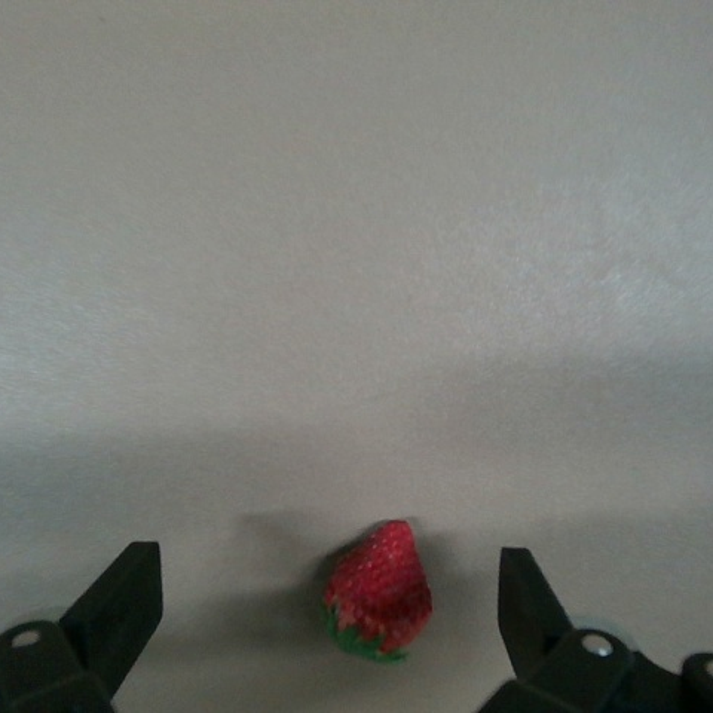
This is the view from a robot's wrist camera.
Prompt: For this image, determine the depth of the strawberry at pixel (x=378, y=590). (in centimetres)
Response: 15.6 cm.

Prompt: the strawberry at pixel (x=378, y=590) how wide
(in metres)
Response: 0.030 m.

